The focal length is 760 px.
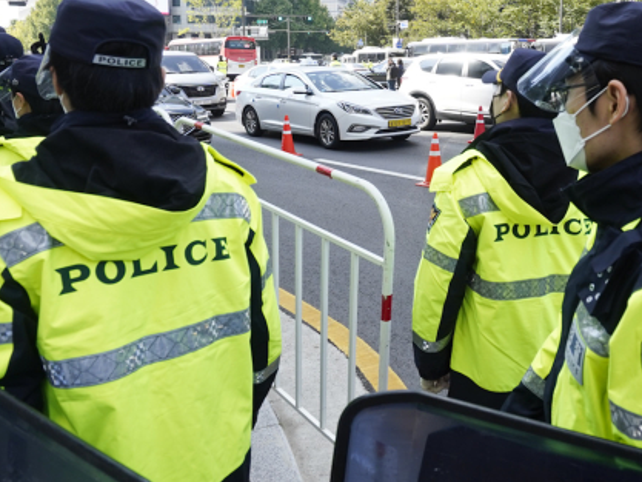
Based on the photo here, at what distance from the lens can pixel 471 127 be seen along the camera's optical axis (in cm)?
1729

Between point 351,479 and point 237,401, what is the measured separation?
24.3 inches

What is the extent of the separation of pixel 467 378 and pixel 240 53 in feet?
142

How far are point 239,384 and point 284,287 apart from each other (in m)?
4.38

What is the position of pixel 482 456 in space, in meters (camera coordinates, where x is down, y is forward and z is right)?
(0.33, 1.16, 0.25)

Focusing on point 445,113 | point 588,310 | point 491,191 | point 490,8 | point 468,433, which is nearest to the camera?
point 468,433

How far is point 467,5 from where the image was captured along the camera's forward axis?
47.3 metres

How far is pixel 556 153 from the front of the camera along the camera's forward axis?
250 cm

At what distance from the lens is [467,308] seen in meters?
2.63

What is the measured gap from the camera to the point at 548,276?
258 centimetres

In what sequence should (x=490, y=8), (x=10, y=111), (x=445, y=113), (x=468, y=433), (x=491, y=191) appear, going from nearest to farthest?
1. (x=468, y=433)
2. (x=491, y=191)
3. (x=10, y=111)
4. (x=445, y=113)
5. (x=490, y=8)

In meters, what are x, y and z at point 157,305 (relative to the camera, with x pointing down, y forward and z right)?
(0.14, 1.57, -0.34)

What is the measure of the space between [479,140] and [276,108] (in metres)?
13.3

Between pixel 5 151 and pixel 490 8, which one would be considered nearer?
pixel 5 151

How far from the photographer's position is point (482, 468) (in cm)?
116

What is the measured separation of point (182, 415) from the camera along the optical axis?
1.62 meters

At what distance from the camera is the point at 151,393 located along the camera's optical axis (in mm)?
1554

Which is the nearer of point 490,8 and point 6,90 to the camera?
point 6,90

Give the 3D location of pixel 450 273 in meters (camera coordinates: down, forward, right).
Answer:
(0.11, 2.52, 0.43)

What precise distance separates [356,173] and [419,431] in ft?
34.2

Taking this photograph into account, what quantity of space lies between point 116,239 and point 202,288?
261 mm

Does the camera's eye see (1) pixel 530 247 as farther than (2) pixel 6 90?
No

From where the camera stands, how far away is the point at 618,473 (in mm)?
1090
